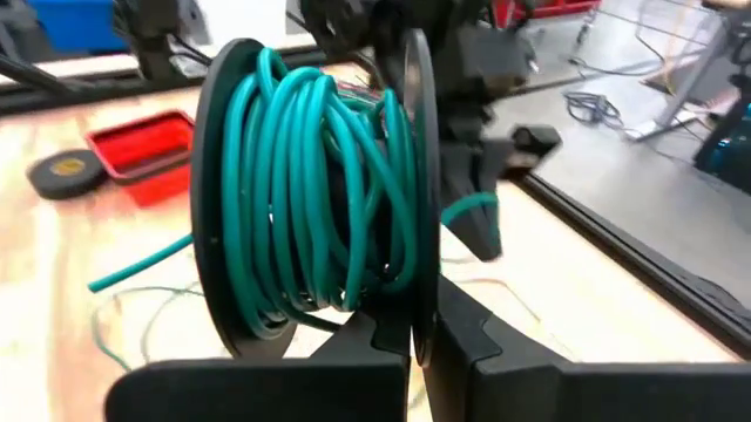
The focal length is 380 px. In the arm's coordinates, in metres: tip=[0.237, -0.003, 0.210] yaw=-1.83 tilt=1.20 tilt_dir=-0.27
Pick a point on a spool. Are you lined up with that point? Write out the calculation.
Spool: at (315, 194)
Going straight down, the gripper lands at: (413, 277)
Offset right in the image: about -0.024 m
Offset up in the image: about -0.006 m (measured parallel to the ground, though from here the point appears above the landing spot)
Image right, in the arm's axes = (cos(yaw), sin(yaw)) = (cos(-1.83), sin(-1.83)) = (-0.256, -0.967)
Image up, in the arm's axes = (-sin(yaw), cos(yaw)) = (0.967, -0.256)
Move = offset right * image right + offset up * image up = -0.024 * (-0.256, -0.967) + (-0.006) * (0.967, -0.256) = (0.000, 0.025) m
New position = tip + move = (0.237, -0.003) + (0.000, 0.025) = (0.237, 0.022) m
Distance to move = sqrt(0.000^2 + 0.025^2) = 0.025 m
Lined up (within 0.02 m)? 0.025 >= 0.02, so no
